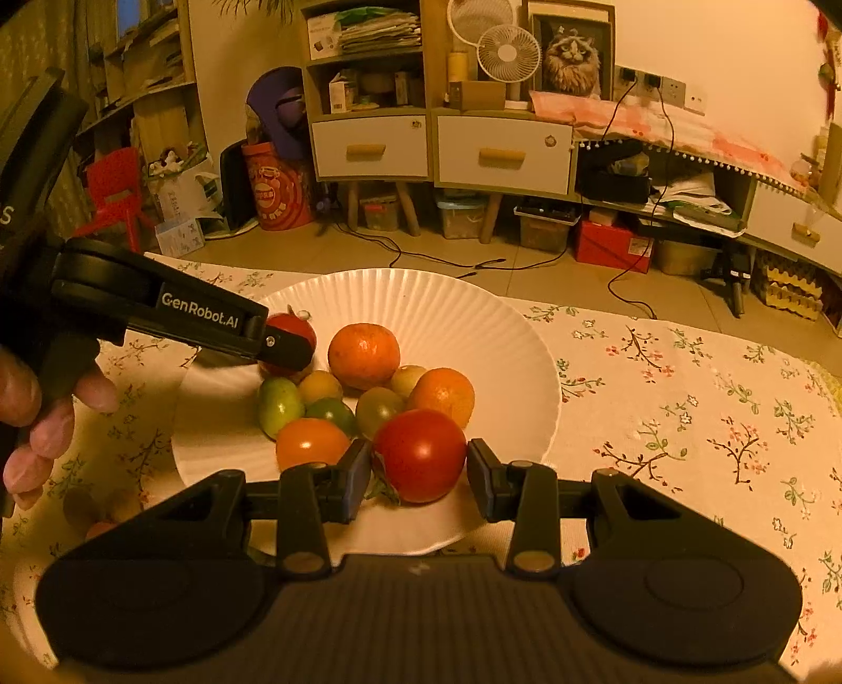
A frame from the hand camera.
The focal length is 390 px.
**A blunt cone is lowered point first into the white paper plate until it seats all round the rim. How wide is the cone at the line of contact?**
around 198mm

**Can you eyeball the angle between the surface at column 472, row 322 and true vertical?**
around 65°

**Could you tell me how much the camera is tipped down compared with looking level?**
around 40°

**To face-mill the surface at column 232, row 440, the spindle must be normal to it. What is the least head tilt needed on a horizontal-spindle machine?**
around 60°

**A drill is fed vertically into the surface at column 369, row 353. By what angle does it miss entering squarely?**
around 38°

